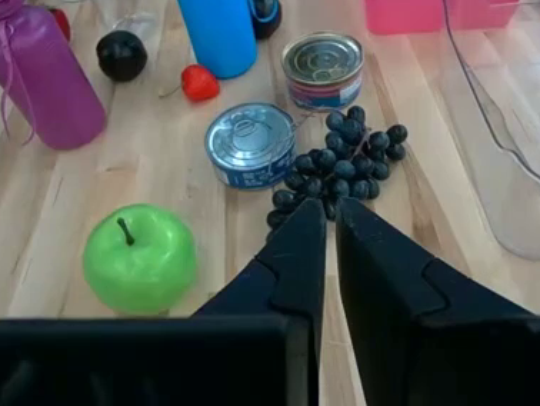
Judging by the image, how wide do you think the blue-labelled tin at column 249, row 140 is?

0.080 metres.

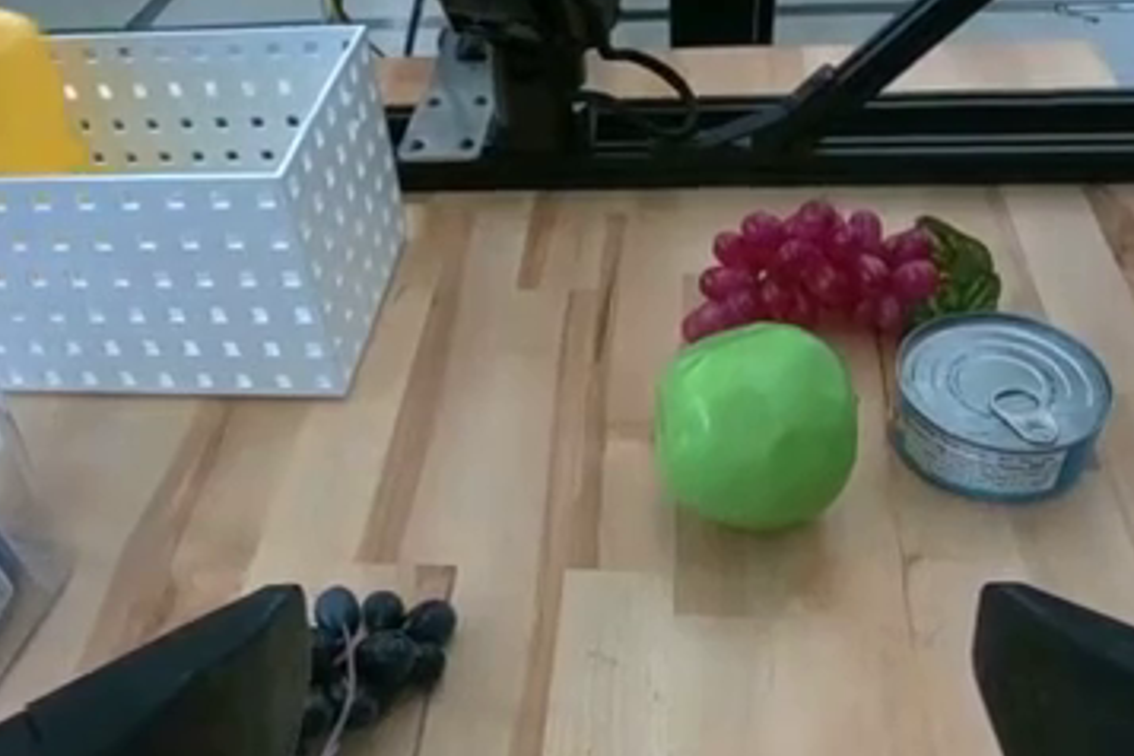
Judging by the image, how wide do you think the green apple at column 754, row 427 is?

0.075 metres.

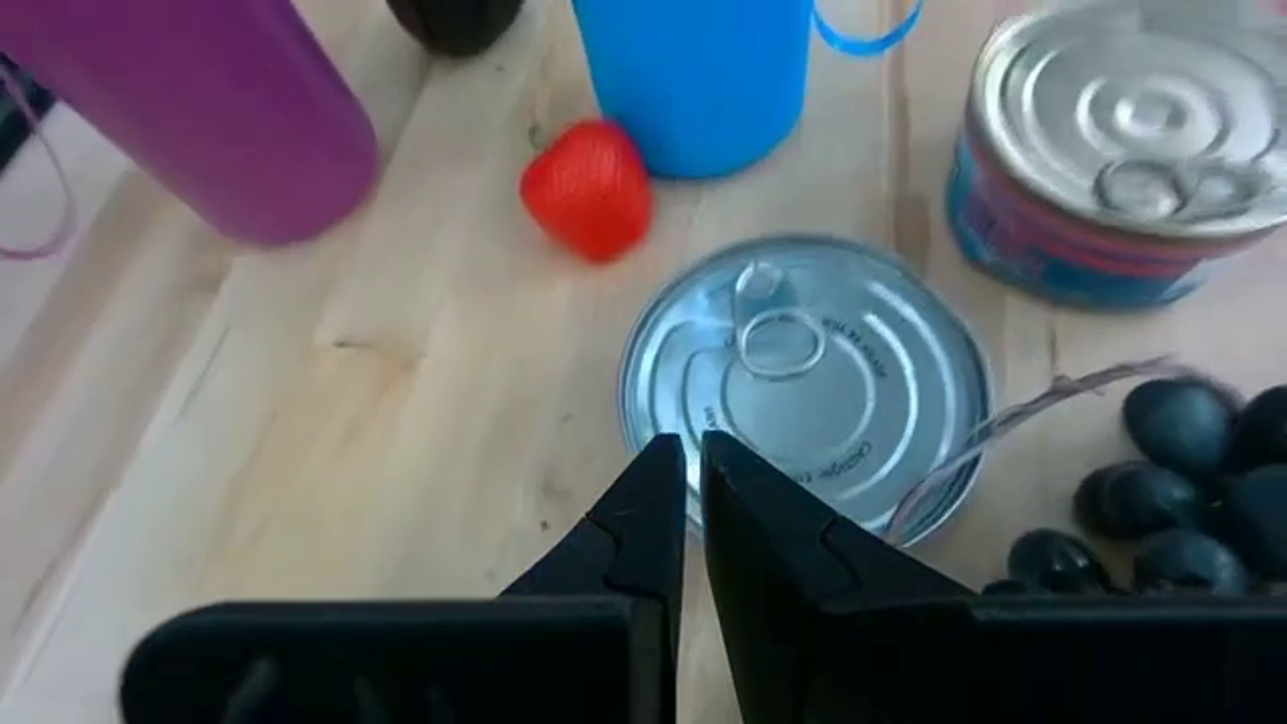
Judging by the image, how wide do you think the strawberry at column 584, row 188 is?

0.040 metres.

